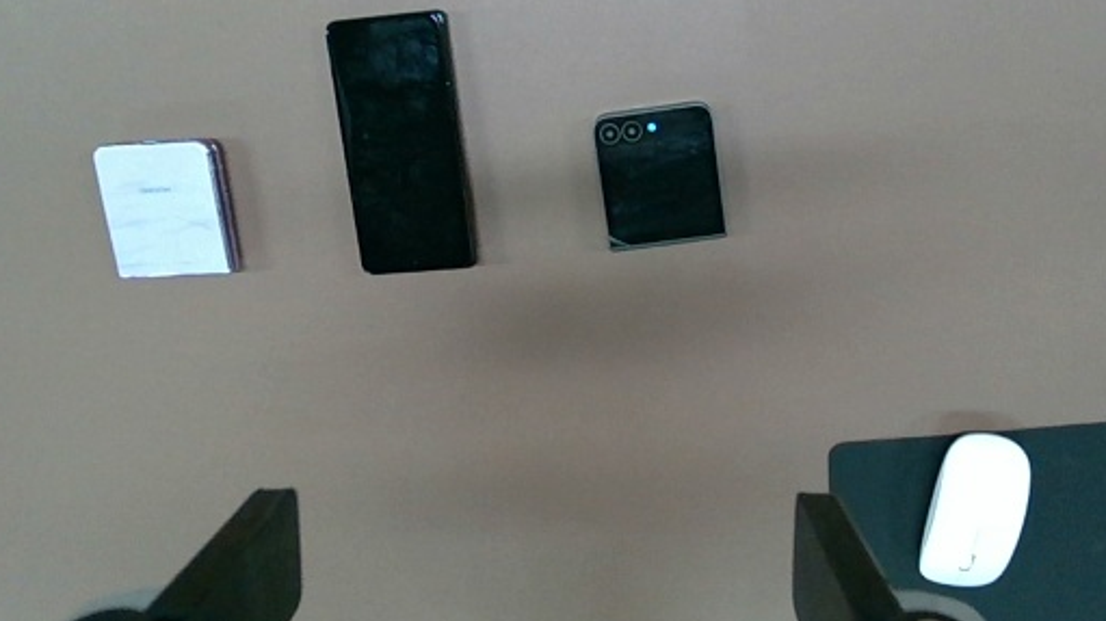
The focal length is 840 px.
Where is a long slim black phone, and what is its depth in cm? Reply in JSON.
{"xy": [390, 61], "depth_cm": 49.6}
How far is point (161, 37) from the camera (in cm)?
50.3
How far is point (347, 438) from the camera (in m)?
0.559
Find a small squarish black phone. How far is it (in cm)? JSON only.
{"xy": [654, 152], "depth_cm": 50.0}
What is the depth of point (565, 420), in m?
0.550
